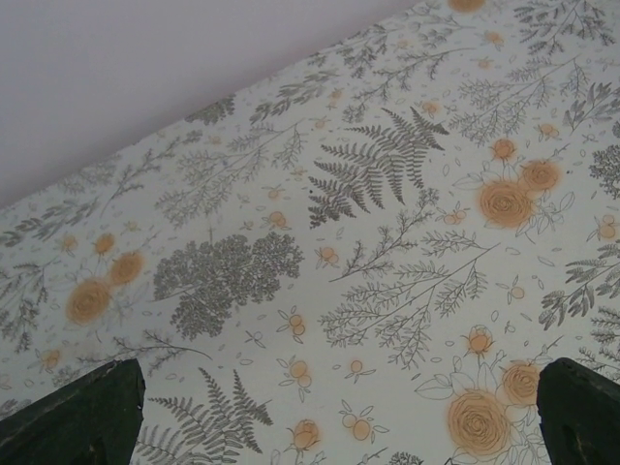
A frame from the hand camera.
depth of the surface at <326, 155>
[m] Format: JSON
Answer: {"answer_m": 0.40}
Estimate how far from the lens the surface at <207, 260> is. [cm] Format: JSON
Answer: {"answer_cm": 37}
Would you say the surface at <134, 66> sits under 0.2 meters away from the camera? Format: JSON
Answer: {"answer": false}
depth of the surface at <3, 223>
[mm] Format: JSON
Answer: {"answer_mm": 432}
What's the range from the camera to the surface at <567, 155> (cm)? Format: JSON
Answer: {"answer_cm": 35}
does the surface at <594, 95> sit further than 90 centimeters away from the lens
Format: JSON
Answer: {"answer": false}
